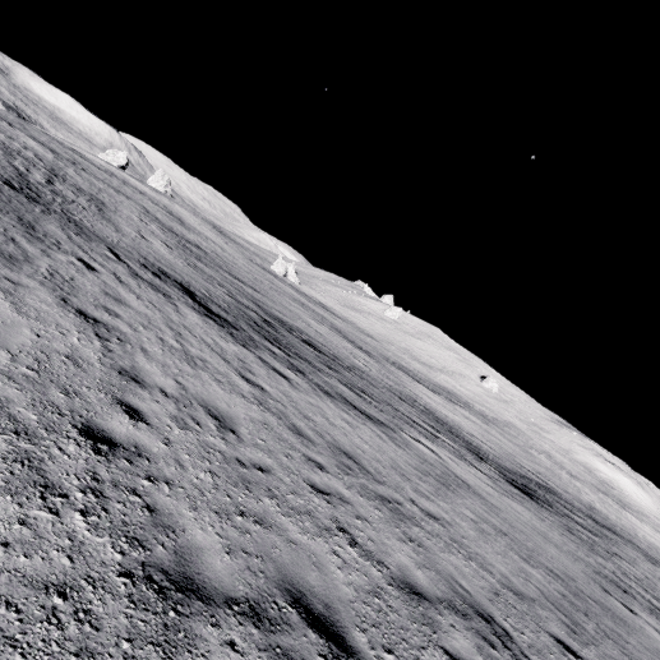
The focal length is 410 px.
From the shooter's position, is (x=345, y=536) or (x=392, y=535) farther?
(x=392, y=535)

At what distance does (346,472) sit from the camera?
9.13 m

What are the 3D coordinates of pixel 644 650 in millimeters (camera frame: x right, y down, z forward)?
(8048, 8288, 10734)

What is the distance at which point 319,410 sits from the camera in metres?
12.5

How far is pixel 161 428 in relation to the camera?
601 cm

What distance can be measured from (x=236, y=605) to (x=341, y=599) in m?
1.68

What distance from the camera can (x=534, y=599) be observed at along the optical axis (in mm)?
9209

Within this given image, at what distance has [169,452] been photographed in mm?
5569

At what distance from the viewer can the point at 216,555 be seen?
4.36m

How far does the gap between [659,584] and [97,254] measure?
3163 centimetres

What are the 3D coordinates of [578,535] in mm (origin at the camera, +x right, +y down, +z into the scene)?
(12457, 10421, 21045)

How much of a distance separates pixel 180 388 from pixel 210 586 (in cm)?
439

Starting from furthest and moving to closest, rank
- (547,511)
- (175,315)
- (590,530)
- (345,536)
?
(590,530), (547,511), (175,315), (345,536)

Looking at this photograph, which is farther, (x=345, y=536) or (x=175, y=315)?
(x=175, y=315)

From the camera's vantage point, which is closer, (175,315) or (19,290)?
(19,290)

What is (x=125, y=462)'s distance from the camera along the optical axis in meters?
4.80

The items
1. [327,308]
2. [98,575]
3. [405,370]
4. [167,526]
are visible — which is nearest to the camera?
[98,575]

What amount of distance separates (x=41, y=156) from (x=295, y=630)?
1269 inches

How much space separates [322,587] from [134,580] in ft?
8.14

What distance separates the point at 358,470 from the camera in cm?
975

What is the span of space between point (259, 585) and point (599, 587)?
14702 millimetres

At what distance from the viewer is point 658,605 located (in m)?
17.1

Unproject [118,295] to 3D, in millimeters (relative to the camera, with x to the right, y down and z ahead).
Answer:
(-5636, -892, 10494)
